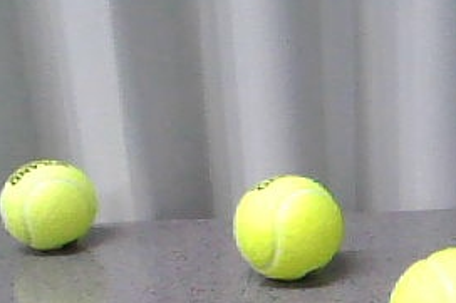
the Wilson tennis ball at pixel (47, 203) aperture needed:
6.7 cm
